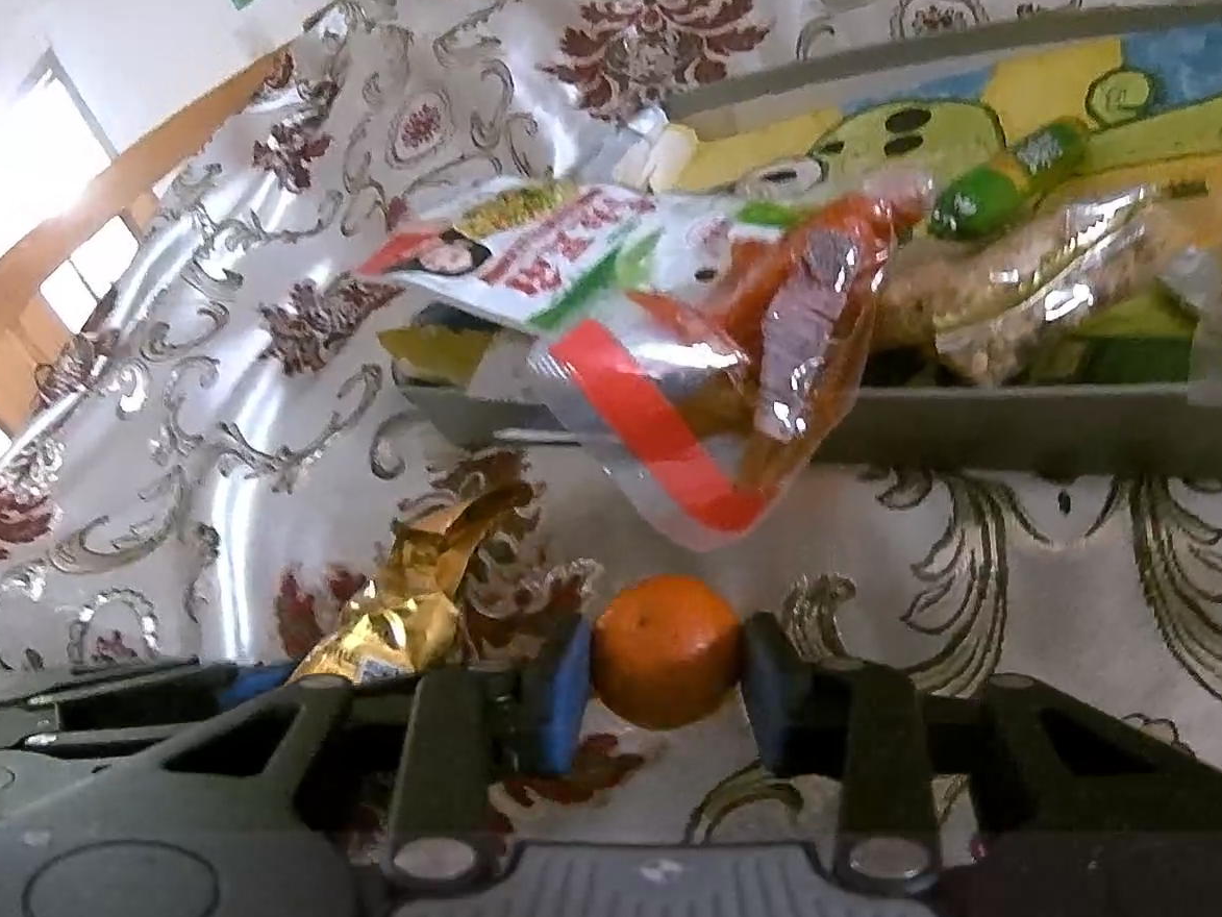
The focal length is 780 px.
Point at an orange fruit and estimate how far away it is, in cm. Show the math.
Pixel: (668, 642)
Edges: (666, 575), (666, 728)
Size in the image = 728 - 575 = 153 px
Physical size ≈ 2.7 cm
Distance from the camera = focal length · physical size / size in the image = 780 · 2.7 / 153 = 13.8 cm
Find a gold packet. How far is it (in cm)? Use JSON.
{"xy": [431, 562], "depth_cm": 19.2}
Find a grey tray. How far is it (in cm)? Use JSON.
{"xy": [1050, 430], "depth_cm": 15.3}
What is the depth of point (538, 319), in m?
0.237
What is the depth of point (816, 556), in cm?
18.5
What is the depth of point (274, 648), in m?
0.237
